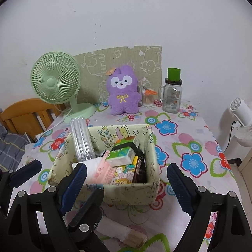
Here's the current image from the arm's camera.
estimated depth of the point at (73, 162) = 25.7 cm
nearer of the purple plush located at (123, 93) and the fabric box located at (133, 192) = The fabric box
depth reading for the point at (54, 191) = 6.5 cm
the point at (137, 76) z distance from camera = 54.0 cm
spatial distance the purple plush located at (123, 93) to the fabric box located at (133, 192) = 38.9 cm
